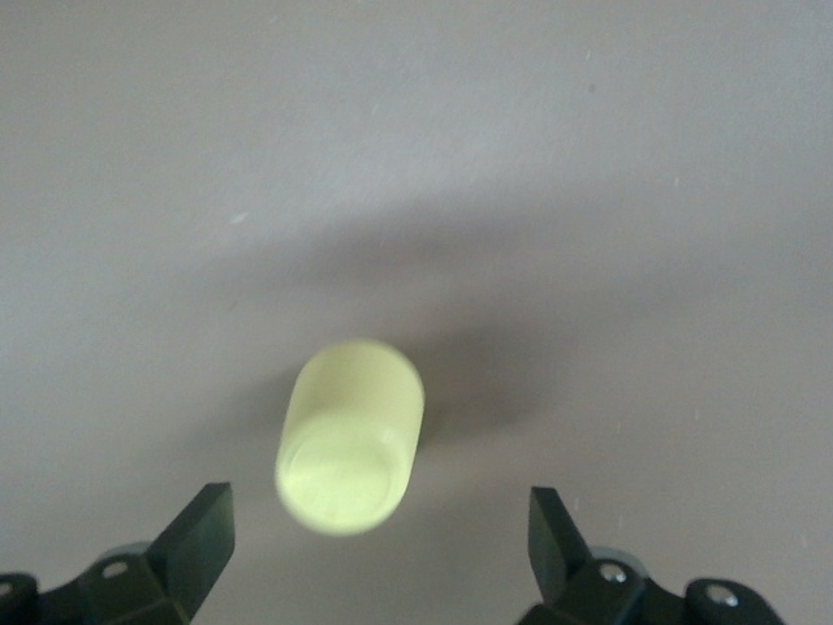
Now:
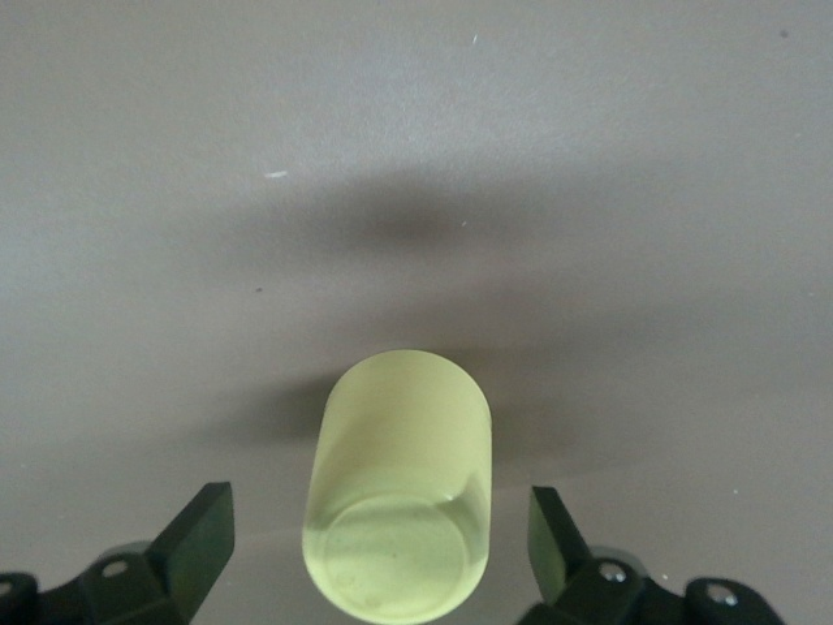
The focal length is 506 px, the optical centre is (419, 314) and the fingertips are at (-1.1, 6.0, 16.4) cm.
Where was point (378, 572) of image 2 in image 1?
[331, 490]
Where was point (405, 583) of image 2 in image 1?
[352, 496]
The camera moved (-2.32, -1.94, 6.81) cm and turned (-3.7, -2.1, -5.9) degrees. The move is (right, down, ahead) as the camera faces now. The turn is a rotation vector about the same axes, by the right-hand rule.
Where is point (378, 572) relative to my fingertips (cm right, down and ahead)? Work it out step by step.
Same point in image 1: (331, 490)
Lens distortion: small
With the camera's turn undone = (331, 490) rotated by (3.7, 2.1, 5.9) degrees = (336, 445)
Parallax in y = 445 − 572 = -127 px
Pixels from centre = 445 − 314 = 131 px
Depth = (focal length × move down − pixels from centre × move ahead) / parallax = (506 × (-1.94) − 131 × 6.81) / (-127) = (-981.64 − 892.11) / (-127) = -1873.75 / (-127) = 14.8 cm
Right of the camera = (x − centre x) × depth / focal length = (378 − 419) × 14.8 / 506 = -1.2 cm
Down from the camera = (y − centre y) × depth / focal length = (572 − 314) × 14.8 / 506 = 7.5 cm
Offset = (right, down, depth) − fingertips = (-1.2, 7.5, 14.8) − (-1.1, 6.0, 16.4) = (-0.1, 1.5, -1.6) cm
Between the fingers? maybe
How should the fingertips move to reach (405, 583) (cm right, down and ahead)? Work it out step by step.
Same point in image 1: (352, 496)
Lens distortion: small
With the camera's turn undone = (352, 496) rotated by (3.7, 2.1, 5.9) degrees = (356, 453)
Parallax in y = 453 − 583 = -130 px
Pixels from centre = 453 − 314 = 139 px
Depth = (focal length × move down − pixels from centre × move ahead) / parallax = (506 × (-1.94) − 139 × 6.81) / (-130) = (-981.64 − 946.59) / (-130) = -1928.23 / (-130) = 14.8 cm
Right of the camera = (x − centre x) × depth / focal length = (405 − 419) × 14.8 / 506 = -0.4 cm
Down from the camera = (y − centre y) × depth / focal length = (583 − 314) × 14.8 / 506 = 7.9 cm
Offset = (right, down, depth) − fingertips = (-0.4, 7.9, 14.8) − (-1.1, 6.0, 16.4) = (0.7, 1.9, -1.6) cm
Between the fingers? no
